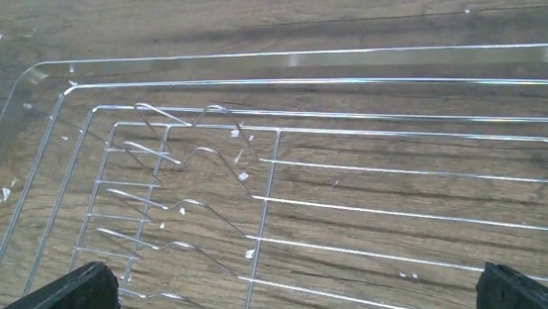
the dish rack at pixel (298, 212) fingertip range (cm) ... 22
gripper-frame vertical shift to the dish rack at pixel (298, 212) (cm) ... 11 down
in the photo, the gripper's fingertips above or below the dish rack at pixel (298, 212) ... below
